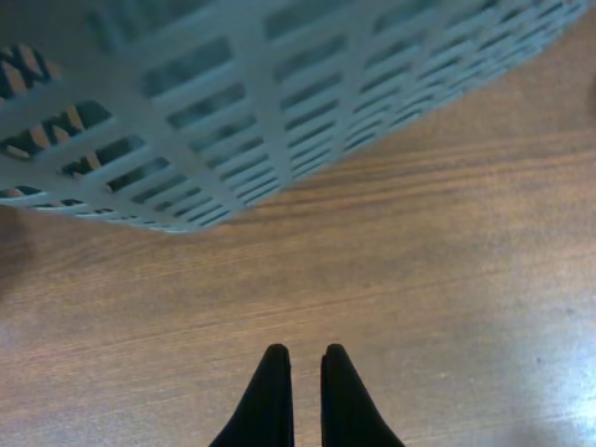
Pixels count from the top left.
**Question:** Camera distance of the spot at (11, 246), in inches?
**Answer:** 13.0

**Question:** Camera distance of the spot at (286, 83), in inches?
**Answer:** 5.6

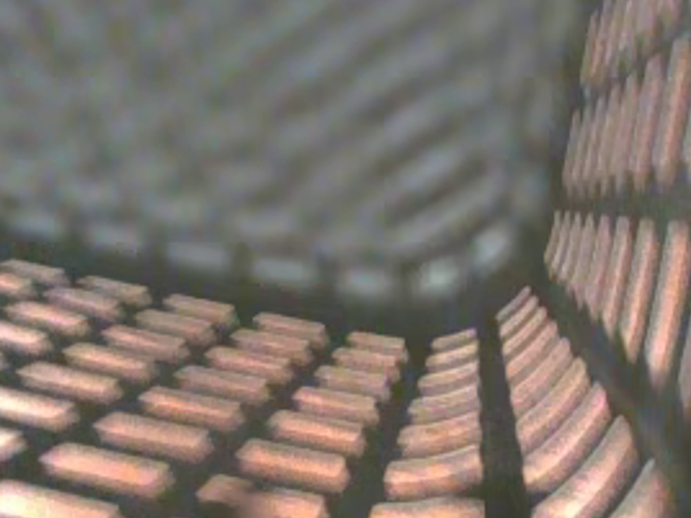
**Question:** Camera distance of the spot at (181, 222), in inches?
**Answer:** 13.8

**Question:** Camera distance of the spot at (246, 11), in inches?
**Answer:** 13.4

